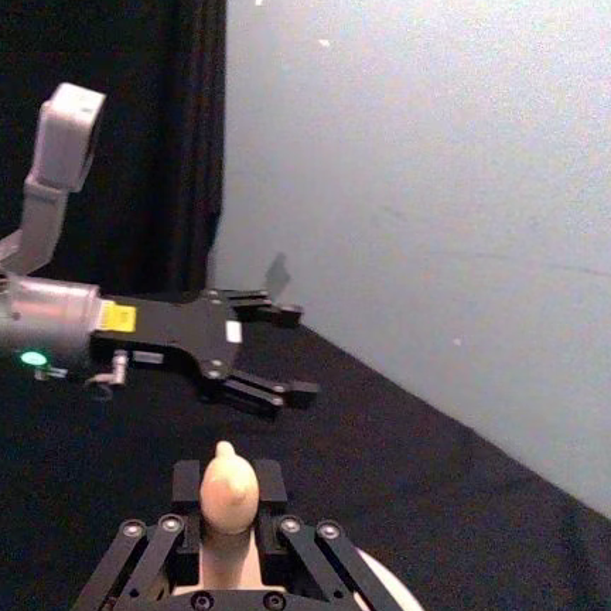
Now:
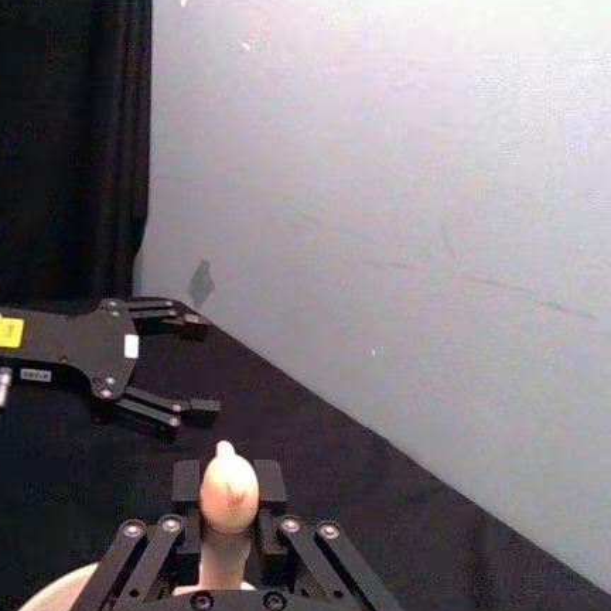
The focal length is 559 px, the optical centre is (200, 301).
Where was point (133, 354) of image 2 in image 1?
[236, 339]
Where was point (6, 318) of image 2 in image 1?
[119, 306]
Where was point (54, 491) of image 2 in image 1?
[153, 467]
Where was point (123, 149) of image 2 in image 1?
[199, 146]
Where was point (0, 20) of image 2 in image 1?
[84, 27]
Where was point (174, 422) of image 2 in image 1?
[277, 401]
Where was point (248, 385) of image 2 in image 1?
[328, 374]
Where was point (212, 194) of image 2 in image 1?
[289, 188]
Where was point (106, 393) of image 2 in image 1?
[214, 374]
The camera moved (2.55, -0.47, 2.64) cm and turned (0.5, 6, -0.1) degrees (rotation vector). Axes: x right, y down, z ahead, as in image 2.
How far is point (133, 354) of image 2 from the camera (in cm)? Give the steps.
Same point in image 1: (236, 339)
Lens distortion: small
With the camera's turn undone = (236, 339) rotated by (-0.5, -6, 0.1) degrees = (177, 344)
Parallax in x = 177 − 133 = 44 px
Pixels from centre = 177 − 200 = -23 px
Depth = (focal length × move right − pixels from centre × move ahead) ÷ parallax = (559 × 2.55 − (-23) × 2.64) ÷ 44 = (1425.45 − (-60.72)) ÷ 44 = 1486.17 ÷ 44 = 33.8 cm
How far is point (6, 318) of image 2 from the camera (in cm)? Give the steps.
Same point in image 1: (119, 306)
Lens distortion: small
With the camera's turn undone = (119, 306) rotated by (-0.5, -6, 0.1) degrees = (58, 311)
Parallax in x = 58 − 6 = 52 px
Pixels from centre = 58 − 200 = -142 px
Depth = (focal length × move right − pixels from centre × move ahead) ÷ parallax = (559 × 2.55 − (-142) × 2.64) ÷ 52 = (1425.45 − (-374.88)) ÷ 52 = 1800.33 ÷ 52 = 34.6 cm
